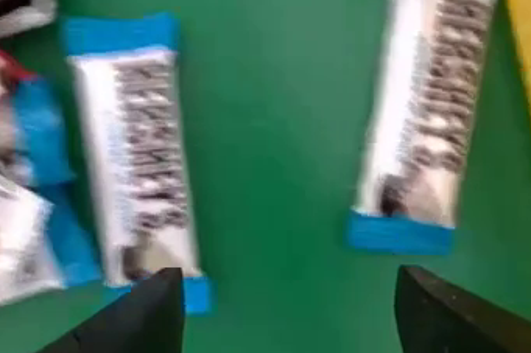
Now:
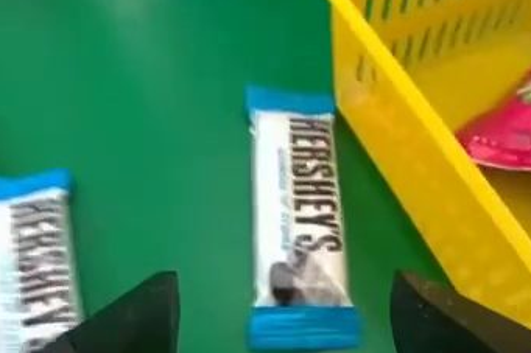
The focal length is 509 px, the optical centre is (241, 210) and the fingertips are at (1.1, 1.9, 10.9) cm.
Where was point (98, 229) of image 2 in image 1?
[208, 91]
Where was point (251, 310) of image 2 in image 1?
[352, 213]
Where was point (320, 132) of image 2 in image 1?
[472, 20]
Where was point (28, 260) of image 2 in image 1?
[138, 132]
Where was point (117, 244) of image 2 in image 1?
[226, 116]
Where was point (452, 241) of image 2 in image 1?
out of view
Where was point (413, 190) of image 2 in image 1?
out of view
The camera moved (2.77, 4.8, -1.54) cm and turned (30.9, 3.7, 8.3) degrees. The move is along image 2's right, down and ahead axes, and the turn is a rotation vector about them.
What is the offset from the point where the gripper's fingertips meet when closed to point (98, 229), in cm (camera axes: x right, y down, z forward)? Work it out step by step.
Match in image 1: (208, 91)
Lens distortion: small
Without the rotation = (208, 91) rotated by (-30.9, -3.7, -8.3) degrees = (176, 381)
Shift in y = 381 - 229 = 152 px
Pixels from centre = 381 - 210 = 171 px
Depth = (focal length * move down - pixels from centre * move ahead) / shift = (509 * 4.8 - 171 * (-1.54)) / 152 = (2443.2 - (-263.34)) / 152 = 2706.54 / 152 = 17.8 cm
Right of the camera = (x - centre x) * depth / focal length = (98 - 241) * 17.8 / 509 = -5.0 cm
Down from the camera = (y - centre y) * depth / focal length = (229 - 210) * 17.8 / 509 = 0.7 cm
From the fingertips = (right, down, depth) - fingertips = (-5.0, 0.7, 17.8) - (1.1, 1.9, 10.9) = (-6.1, -1.2, 6.9) cm
Between the fingers? no
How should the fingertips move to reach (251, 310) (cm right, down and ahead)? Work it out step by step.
Match in image 1: (352, 213)
Lens distortion: small
Without the rotation = (352, 213) rotated by (-30.9, -3.7, -8.3) degrees = (353, 498)
Shift in y = 498 - 310 = 188 px
Pixels from centre = 498 - 210 = 288 px
Depth = (focal length * move down - pixels from centre * move ahead) / shift = (509 * 4.8 - 288 * (-1.54)) / 188 = (2443.2 - (-443.52)) / 188 = 2886.72 / 188 = 15.4 cm
Right of the camera = (x - centre x) * depth / focal length = (251 - 241) * 15.4 / 509 = 0.3 cm
Down from the camera = (y - centre y) * depth / focal length = (310 - 210) * 15.4 / 509 = 3.0 cm
From the fingertips = (right, down, depth) - fingertips = (0.3, 3.0, 15.4) - (1.1, 1.9, 10.9) = (-0.8, 1.1, 4.5) cm
Between the fingers? no
